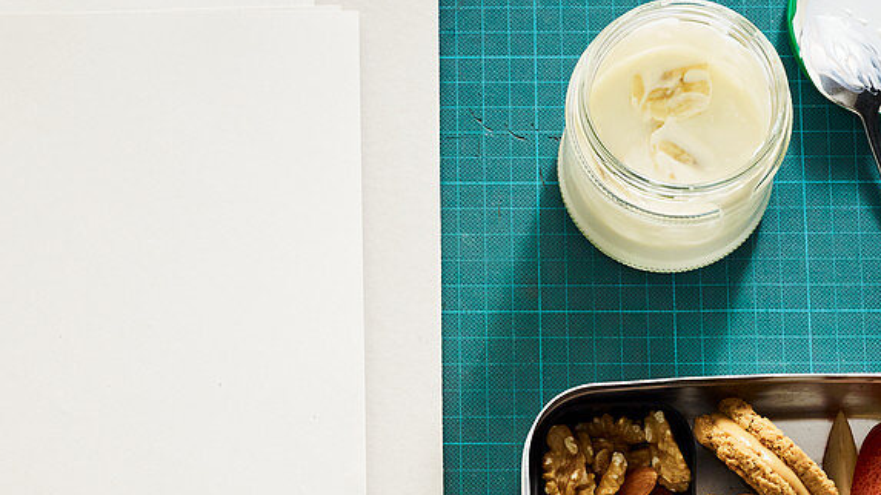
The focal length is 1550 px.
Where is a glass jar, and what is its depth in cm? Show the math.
Position in the image: (658, 203)
Edges: (635, 266), (720, 6)
Apparent size = √((720 − 635)² + (266 − 6)²) = 274 px
Physical size ≈ 9.4 cm
Distance from the camera = focal length × physical size / apparent size = 1550 × 9.4 / 274 = 53.2 cm
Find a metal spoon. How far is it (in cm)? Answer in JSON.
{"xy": [863, 99], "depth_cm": 56.9}
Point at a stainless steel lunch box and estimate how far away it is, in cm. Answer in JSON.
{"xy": [720, 480], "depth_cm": 55.4}
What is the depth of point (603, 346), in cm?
57.5
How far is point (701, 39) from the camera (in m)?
0.53
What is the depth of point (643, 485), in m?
0.54
